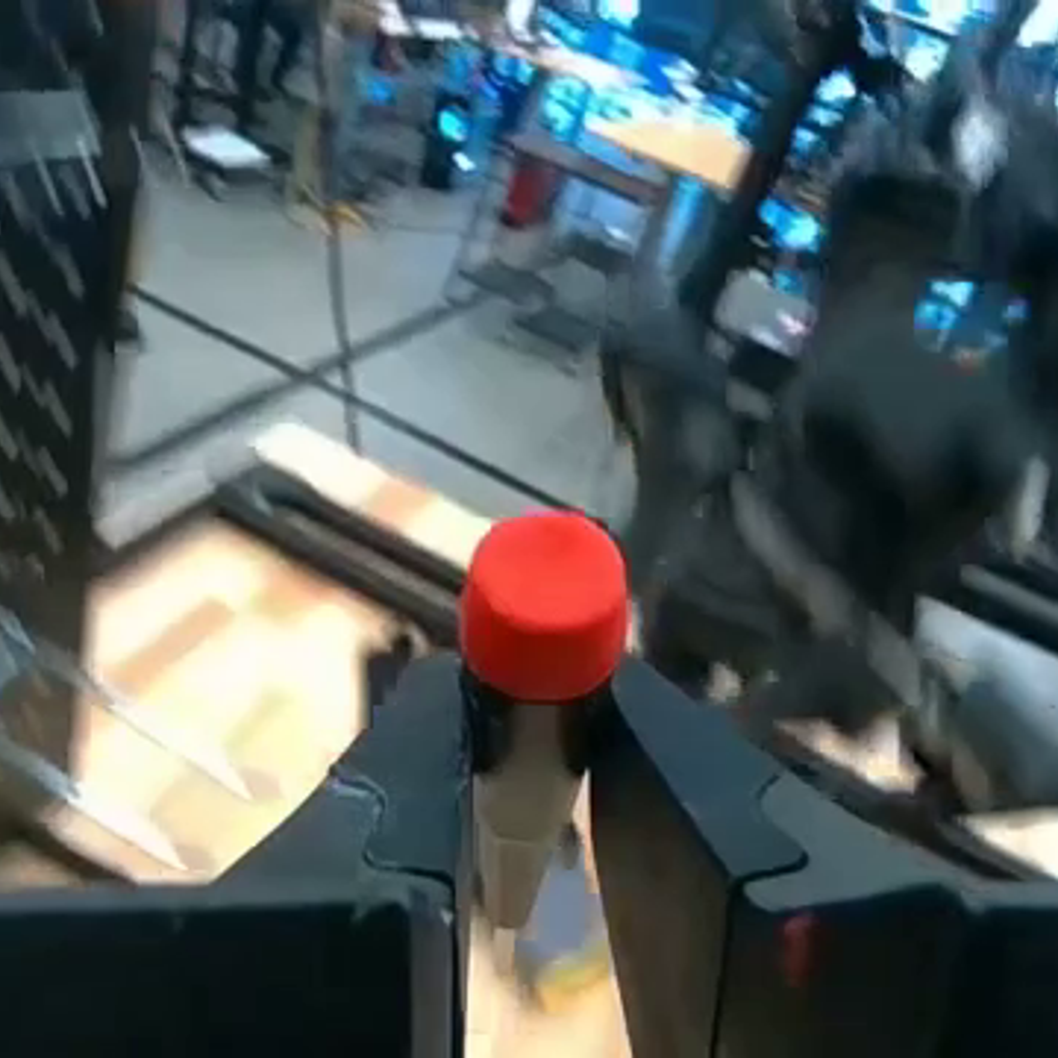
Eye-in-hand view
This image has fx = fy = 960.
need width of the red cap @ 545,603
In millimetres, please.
Around 16 millimetres.
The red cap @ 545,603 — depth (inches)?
Around 3 inches.
